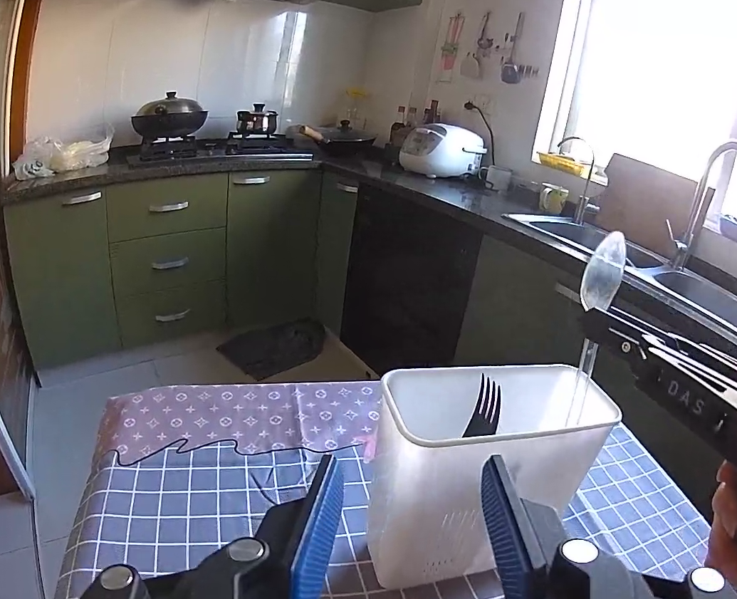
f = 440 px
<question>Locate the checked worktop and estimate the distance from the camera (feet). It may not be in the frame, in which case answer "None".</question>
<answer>x=187, y=508, 1 ft</answer>
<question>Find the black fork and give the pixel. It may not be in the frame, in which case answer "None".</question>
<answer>x=484, y=407</answer>
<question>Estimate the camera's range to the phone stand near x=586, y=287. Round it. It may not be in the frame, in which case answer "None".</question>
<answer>None</answer>
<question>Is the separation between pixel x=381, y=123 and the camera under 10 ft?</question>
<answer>yes</answer>
